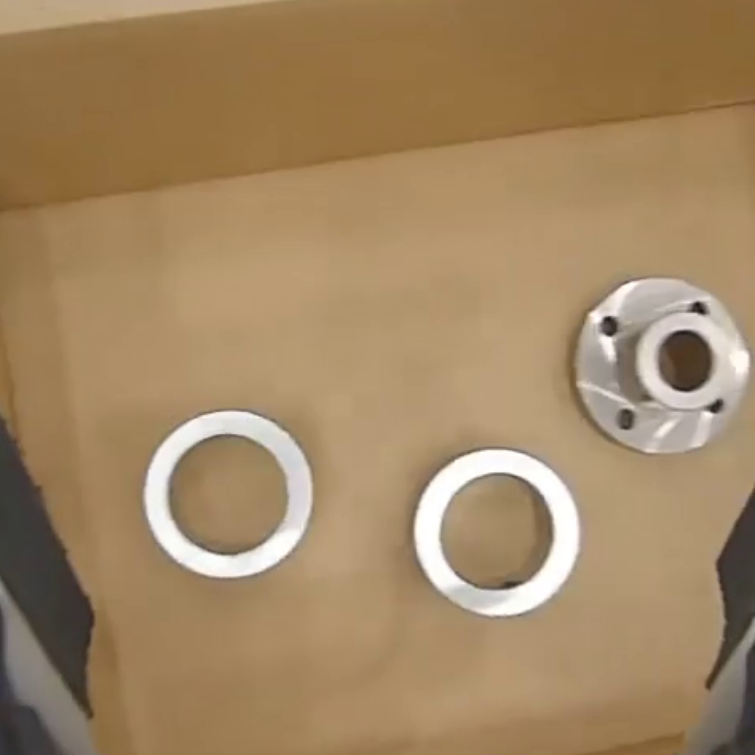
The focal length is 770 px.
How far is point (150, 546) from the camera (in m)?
0.236
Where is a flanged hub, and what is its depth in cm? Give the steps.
Position in the image: (655, 364)
Endpoints: (623, 446), (695, 288)
Span in pixels = √((695 - 623)² + (446 - 288)²) = 174 px
Physical span ≈ 5.5 cm
Distance = focal length · physical span / span in pixels = 770 · 5.5 / 174 = 24.3 cm
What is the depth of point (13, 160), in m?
0.216
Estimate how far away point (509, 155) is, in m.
0.248
